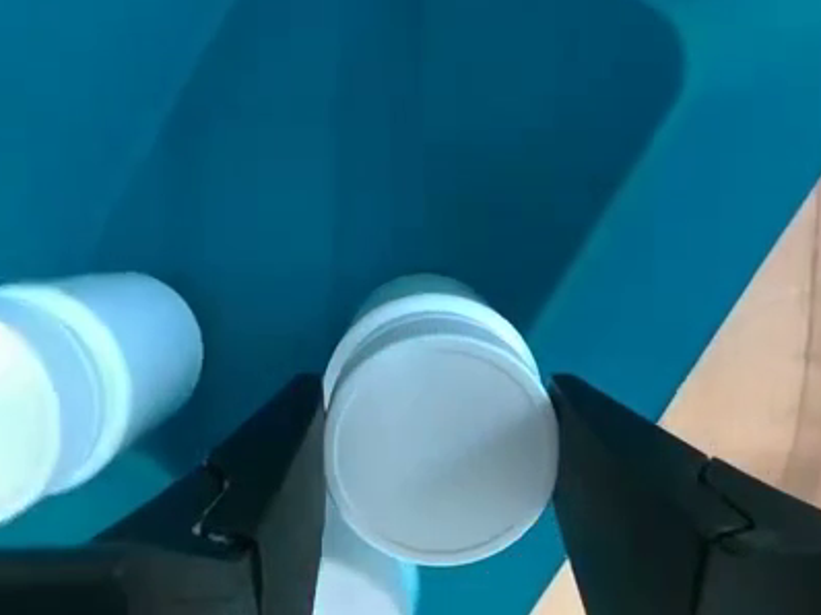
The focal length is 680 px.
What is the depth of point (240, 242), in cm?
17.0
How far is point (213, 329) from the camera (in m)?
0.173
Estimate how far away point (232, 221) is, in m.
0.170
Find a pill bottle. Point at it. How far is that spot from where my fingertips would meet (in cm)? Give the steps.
Where the fingertips would meet: pixel (452, 415), depth: about 10.9 cm
Pill bottle: pixel (442, 448), depth: about 9.2 cm
Ahead = object depth - fingertip depth = 9.2 - 10.9 = -1.7 cm
Right of the fingertips: about -0.3 cm
Down from the fingertips: about 0.2 cm
Distance = sqrt(ahead^2 + right^2 + down^2) = sqrt((-1.7)^2 + (-0.3)^2 + 0.2^2) = 1.7 cm
